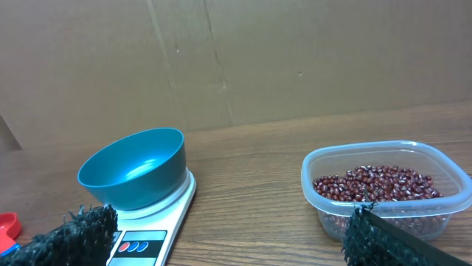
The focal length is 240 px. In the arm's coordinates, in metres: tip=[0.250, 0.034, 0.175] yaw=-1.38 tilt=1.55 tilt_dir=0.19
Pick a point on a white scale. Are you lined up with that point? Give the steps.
White scale: pixel (150, 225)
Spot straight below the gripper: below the picture
Error right in the picture ~ -0.157 m
Error up in the picture ~ 0.178 m
Picture right, in the arm's axes = (cos(yaw), sin(yaw)) = (cos(-1.38), sin(-1.38)) = (0.190, -0.982)
Picture up, in the arm's axes = (-sin(yaw), cos(yaw)) = (0.982, 0.190)
Move = error right * picture right + error up * picture up = -0.157 * (0.190, -0.982) + 0.178 * (0.982, 0.190) = (0.145, 0.188) m
Goal = tip + move = (0.250, 0.034) + (0.145, 0.188) = (0.395, 0.222) m
Length of the move = sqrt(0.145**2 + 0.188**2) = 0.237 m
Lined up (within 0.02 m)? 0.237 >= 0.02, so no
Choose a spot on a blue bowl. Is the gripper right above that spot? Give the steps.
Blue bowl: pixel (133, 179)
Spot straight below the gripper: below the picture
Error right in the picture ~ -0.151 m
Error up in the picture ~ 0.181 m
Picture right, in the arm's axes = (cos(yaw), sin(yaw)) = (cos(-1.38), sin(-1.38)) = (0.190, -0.982)
Picture up, in the arm's axes = (-sin(yaw), cos(yaw)) = (0.982, 0.190)
Move = error right * picture right + error up * picture up = -0.151 * (0.190, -0.982) + 0.181 * (0.982, 0.190) = (0.149, 0.183) m
Goal = tip + move = (0.250, 0.034) + (0.149, 0.183) = (0.399, 0.217) m
Length of the move = sqrt(0.149**2 + 0.183**2) = 0.236 m
Lined up (within 0.02 m)? 0.236 >= 0.02, so no
